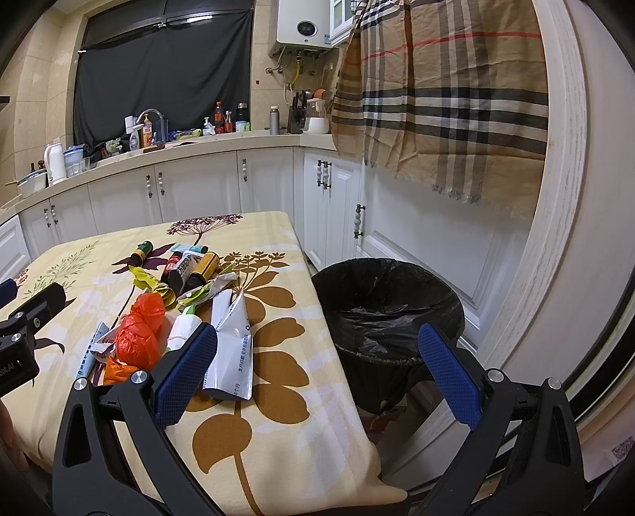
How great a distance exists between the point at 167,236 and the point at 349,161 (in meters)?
0.63

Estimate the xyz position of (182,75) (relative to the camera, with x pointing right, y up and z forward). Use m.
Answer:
(-0.974, 1.289, 1.188)

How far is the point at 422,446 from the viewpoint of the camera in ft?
0.96

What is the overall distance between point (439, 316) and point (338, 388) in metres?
0.29

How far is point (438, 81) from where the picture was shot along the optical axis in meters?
0.33

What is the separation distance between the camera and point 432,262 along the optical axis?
532 mm

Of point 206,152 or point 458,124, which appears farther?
point 206,152

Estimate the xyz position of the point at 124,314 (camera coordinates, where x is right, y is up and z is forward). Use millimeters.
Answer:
(-237, -72, 222)

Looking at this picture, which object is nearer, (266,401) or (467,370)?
(467,370)

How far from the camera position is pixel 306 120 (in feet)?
4.28

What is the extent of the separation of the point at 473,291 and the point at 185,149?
4.037 ft

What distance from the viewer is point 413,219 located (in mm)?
570

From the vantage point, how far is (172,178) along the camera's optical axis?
1012mm

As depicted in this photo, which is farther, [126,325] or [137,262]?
[137,262]

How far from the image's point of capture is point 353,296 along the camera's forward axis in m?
0.50

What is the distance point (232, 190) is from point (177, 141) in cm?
71.4

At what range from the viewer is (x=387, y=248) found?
697 millimetres

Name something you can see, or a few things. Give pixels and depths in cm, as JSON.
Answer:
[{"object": "black-lined bin", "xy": [387, 313], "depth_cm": 48.4}]
